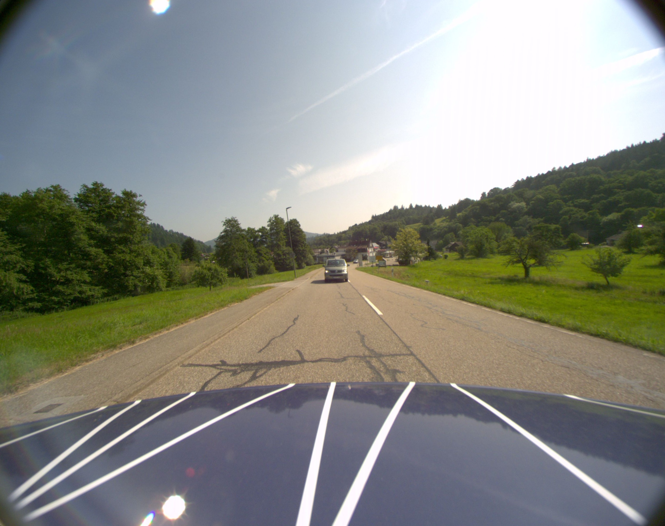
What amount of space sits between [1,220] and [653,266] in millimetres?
97323

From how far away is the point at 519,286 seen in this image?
98.9 feet

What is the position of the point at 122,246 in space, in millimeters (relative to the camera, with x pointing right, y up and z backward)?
(-35729, 3263, -39534)

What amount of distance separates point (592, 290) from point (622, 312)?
8.92m

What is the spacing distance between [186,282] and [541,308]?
194 ft

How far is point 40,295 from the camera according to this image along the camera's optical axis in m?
31.7

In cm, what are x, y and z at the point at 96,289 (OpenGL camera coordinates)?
(-3650, -367, -3589)

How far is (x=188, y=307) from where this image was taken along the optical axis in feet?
30.1

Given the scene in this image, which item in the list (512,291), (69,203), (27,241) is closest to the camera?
(512,291)

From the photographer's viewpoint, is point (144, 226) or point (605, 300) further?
point (144, 226)

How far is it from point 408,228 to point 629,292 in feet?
149

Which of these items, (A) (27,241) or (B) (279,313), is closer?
(B) (279,313)

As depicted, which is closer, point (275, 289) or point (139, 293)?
point (275, 289)

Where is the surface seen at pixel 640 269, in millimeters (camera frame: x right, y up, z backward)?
(50578, -558, -38475)

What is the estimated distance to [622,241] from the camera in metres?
68.3

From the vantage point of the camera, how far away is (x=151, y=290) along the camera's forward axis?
43.1 metres

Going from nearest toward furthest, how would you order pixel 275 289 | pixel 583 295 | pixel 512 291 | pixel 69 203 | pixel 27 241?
pixel 275 289 → pixel 583 295 → pixel 512 291 → pixel 27 241 → pixel 69 203

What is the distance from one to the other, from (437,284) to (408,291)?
22375 millimetres

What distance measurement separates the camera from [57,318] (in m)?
26.6

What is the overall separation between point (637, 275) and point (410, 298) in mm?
44062

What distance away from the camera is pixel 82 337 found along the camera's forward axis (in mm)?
5163

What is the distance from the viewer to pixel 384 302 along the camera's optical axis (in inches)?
386

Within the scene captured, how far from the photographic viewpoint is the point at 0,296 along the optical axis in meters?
28.6
